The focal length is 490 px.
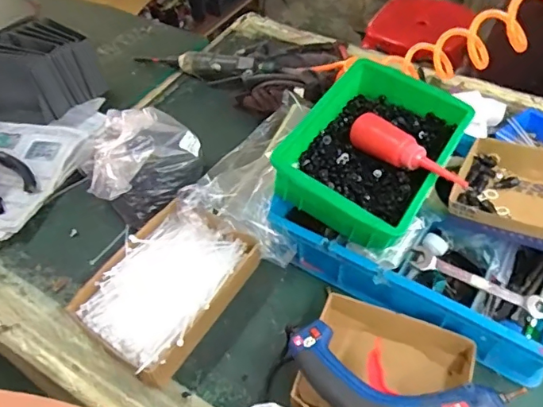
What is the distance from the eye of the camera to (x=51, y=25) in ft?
2.915

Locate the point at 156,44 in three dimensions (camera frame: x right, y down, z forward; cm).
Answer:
(-25.0, -34.7, 107.7)

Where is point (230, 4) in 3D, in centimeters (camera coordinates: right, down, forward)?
(-20.7, -100.4, 249.5)

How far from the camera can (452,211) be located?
598mm

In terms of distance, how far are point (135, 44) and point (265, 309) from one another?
705 mm

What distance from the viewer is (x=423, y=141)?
69.0cm

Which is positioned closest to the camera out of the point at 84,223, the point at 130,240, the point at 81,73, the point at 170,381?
the point at 170,381

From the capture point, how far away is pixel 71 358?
600 mm

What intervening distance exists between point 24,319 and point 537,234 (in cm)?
63.5

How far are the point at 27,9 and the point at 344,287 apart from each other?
3.260ft

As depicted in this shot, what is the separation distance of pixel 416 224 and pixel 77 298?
42.9 cm

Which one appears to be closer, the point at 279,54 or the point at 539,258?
the point at 539,258

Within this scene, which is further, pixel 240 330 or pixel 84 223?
pixel 84 223

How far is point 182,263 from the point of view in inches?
25.27

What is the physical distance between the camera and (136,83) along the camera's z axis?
964 mm

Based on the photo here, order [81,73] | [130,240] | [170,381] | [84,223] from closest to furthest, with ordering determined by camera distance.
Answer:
[170,381] < [130,240] < [84,223] < [81,73]

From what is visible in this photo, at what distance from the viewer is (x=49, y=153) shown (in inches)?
31.91

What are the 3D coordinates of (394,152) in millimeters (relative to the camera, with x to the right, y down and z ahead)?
(151, -63, 606)

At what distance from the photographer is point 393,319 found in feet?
1.882

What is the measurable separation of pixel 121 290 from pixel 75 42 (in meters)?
0.488

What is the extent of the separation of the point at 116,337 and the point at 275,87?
470 millimetres

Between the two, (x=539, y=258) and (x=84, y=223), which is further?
(x=84, y=223)

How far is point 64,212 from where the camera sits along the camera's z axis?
0.761 meters
